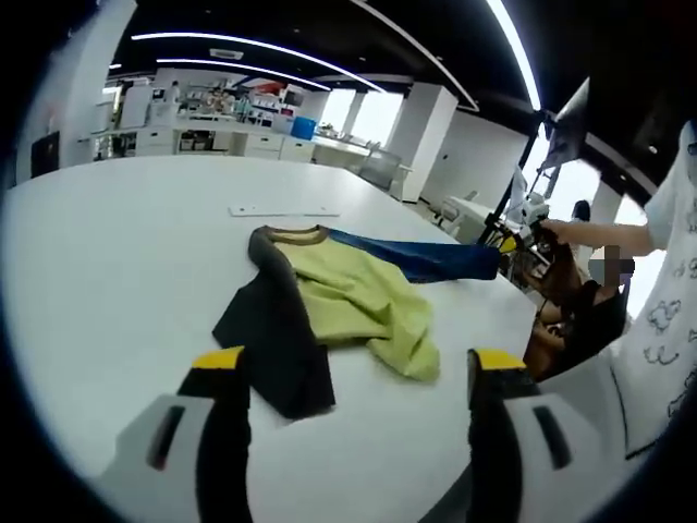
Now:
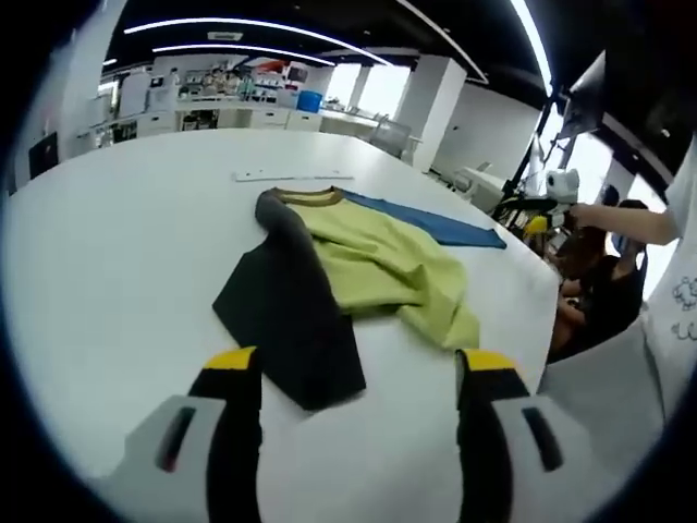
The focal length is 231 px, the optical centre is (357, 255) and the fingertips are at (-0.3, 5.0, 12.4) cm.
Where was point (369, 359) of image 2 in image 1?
[340, 382]
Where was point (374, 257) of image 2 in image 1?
[348, 296]
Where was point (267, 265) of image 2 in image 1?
[257, 299]
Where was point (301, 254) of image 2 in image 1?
[285, 291]
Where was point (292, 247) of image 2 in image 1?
[278, 285]
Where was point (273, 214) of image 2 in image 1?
[263, 252]
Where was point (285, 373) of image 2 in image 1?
[270, 386]
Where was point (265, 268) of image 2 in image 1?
[255, 302]
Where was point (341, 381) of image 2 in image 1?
[316, 397]
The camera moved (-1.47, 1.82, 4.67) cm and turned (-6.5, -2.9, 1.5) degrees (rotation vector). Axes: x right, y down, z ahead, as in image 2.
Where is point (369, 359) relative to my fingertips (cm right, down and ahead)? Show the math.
In image 1: (340, 382)
Lens distortion: too large to triangulate
Estimated depth ≈ 19.5 cm
Right of the camera ≈ 1.2 cm
Down from the camera ≈ 9.4 cm
Offset = (right, down, depth) − fingertips = (1.2, 9.4, 19.5) − (-0.3, 5.0, 12.4) = (1.5, 4.4, 7.1) cm
Between the fingers? no
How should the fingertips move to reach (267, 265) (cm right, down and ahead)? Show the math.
In image 1: (257, 299)
Lens distortion: too large to triangulate
Estimated depth ≈ 22.9 cm
Right of the camera ≈ -9.4 cm
Down from the camera ≈ 1.0 cm
Offset = (right, down, depth) − fingertips = (-9.4, 1.0, 22.9) − (-0.3, 5.0, 12.4) = (-9.1, -4.0, 10.5) cm
Between the fingers? no
